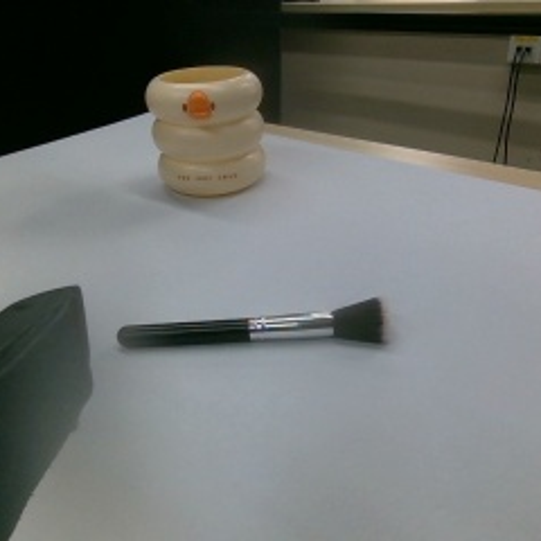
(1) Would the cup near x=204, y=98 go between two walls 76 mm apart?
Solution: no
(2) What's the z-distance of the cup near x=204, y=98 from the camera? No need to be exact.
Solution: Somewhere near 0.39 m.
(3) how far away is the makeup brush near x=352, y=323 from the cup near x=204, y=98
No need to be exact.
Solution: Around 0.23 m.
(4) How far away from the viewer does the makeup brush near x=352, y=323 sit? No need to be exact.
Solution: 0.26 m from the camera.
